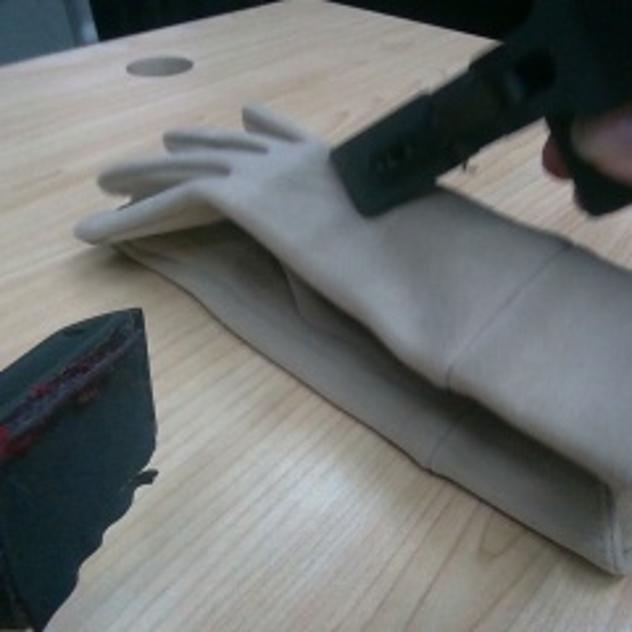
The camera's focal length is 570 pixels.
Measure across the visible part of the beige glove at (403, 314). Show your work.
True span ≈ 7.6 cm
Edge pixels: (349, 410), (468, 202)
Apparent span = √((468 − 349)² + (410 − 202)²) = 240 px
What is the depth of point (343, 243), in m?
0.179
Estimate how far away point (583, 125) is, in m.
0.129
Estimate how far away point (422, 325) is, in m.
0.162
